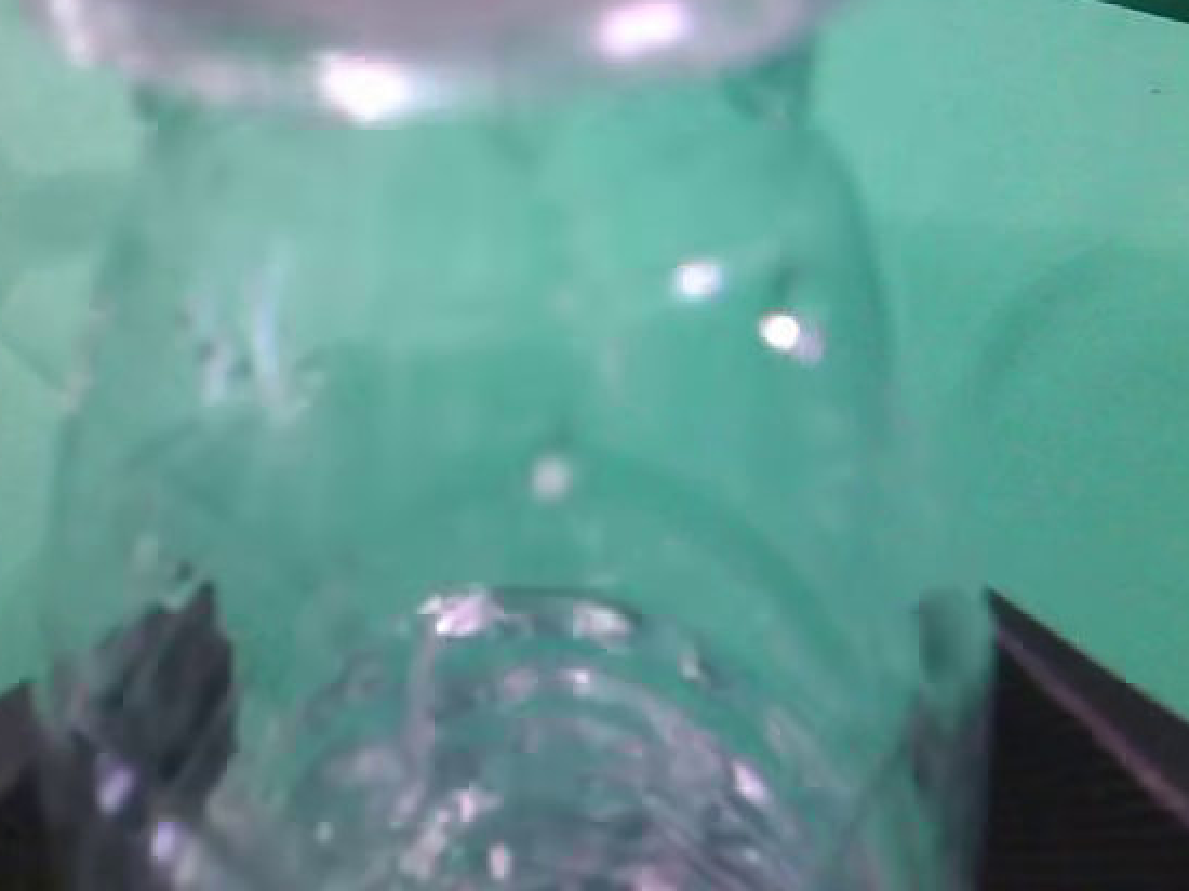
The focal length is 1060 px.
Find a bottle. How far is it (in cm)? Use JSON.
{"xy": [595, 247], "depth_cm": 30.4}
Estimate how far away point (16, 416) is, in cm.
25.5
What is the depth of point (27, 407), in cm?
25.8
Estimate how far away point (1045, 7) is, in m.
0.40
